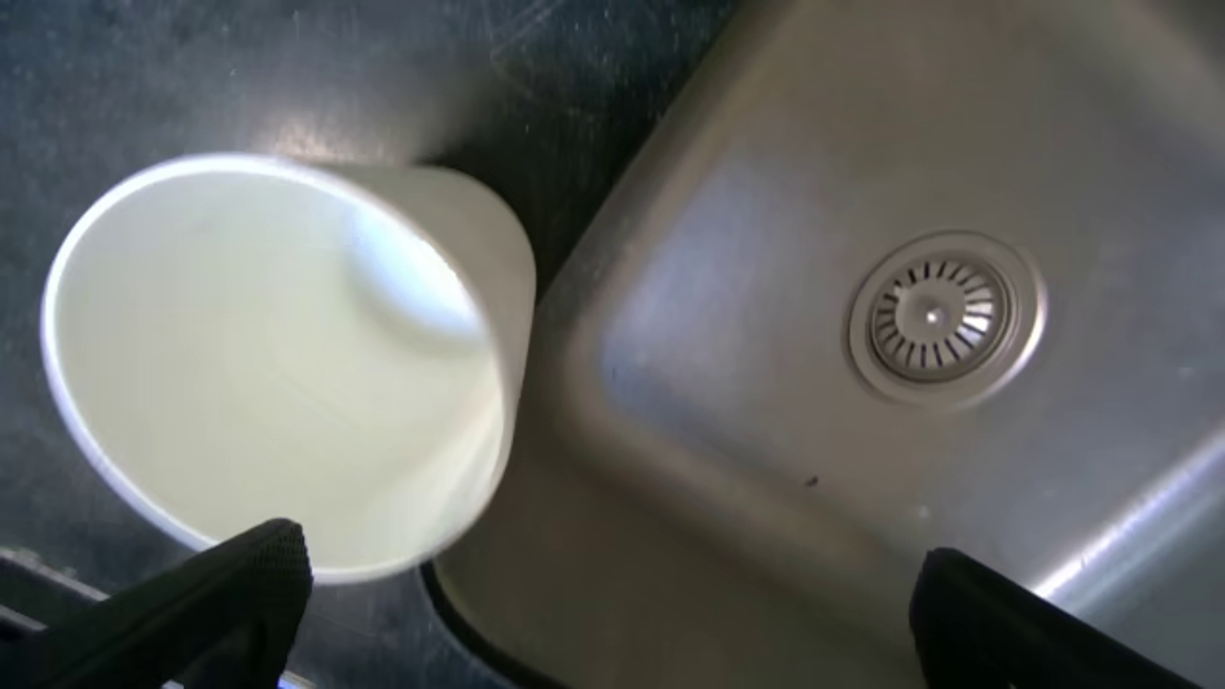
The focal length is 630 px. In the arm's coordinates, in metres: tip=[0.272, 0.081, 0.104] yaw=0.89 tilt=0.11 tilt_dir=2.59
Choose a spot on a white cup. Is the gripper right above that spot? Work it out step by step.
White cup: at (288, 299)
Going straight down, the gripper lands at: (622, 292)
Gap right in the picture ≈ -0.070 m
Gap up in the picture ≈ 0.028 m
Picture right, in the arm's axes = (cos(yaw), sin(yaw)) = (cos(0.89), sin(0.89)) = (0.629, 0.777)
Picture up, in the arm's axes = (-sin(yaw), cos(yaw)) = (-0.777, 0.629)
Move = gap right × picture right + gap up × picture up = -0.070 × (0.629, 0.777) + 0.028 × (-0.777, 0.629) = (-0.066, -0.037) m
New position = tip + move = (0.272, 0.081) + (-0.066, -0.037) = (0.206, 0.044) m
Distance to move = √((-0.066)² + (-0.037)²) = 0.076 m
Lined up (within 0.02 m)? 0.076 ≥ 0.02, so no
